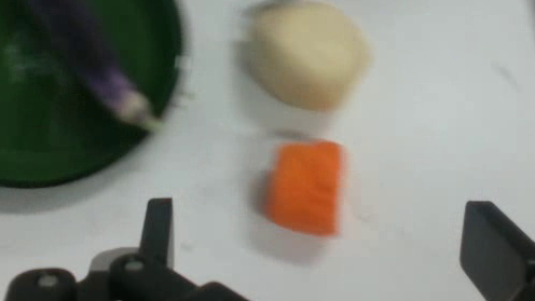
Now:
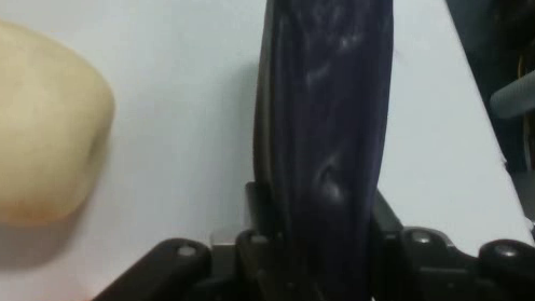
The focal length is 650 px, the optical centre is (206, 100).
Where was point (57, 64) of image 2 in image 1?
[353, 27]
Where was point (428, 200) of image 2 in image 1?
[519, 157]
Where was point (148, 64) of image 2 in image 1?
[377, 52]
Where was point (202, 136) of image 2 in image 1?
[399, 94]
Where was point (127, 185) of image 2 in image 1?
[355, 107]
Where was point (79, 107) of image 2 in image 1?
[359, 48]
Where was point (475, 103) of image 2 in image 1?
out of view
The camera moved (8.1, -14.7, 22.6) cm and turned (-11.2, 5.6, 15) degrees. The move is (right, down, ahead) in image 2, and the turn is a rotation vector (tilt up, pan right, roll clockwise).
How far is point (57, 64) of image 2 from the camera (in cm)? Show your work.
In image 1: (353, 27)
Lens distortion: small
Corrected for the turn = (353, 27) rotated by (11.2, -5.6, -15) degrees = (252, -132)
Shift in y = -132 - 64 = -196 px
Pixels from centre = -132 - 100 = -232 px
Depth = (focal length * move down - pixels from centre * move ahead) / shift = (650 * (-14.7) - (-232) * 22.6) / (-196) = (-9555 - (-5243.2)) / (-196) = -4311.8 / (-196) = 22.0 cm
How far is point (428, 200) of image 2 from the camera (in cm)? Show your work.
In image 1: (519, 157)
Lens distortion: small
Corrected for the turn = (519, 157) rotated by (11.2, -5.6, -15) degrees = (436, -42)
Shift in y = -42 - 200 = -242 px
Pixels from centre = -42 - 100 = -142 px
Depth = (focal length * move down - pixels from centre * move ahead) / shift = (650 * (-14.7) - (-142) * 22.6) / (-242) = (-9555 - (-3209.2)) / (-242) = -6345.8 / (-242) = 26.2 cm
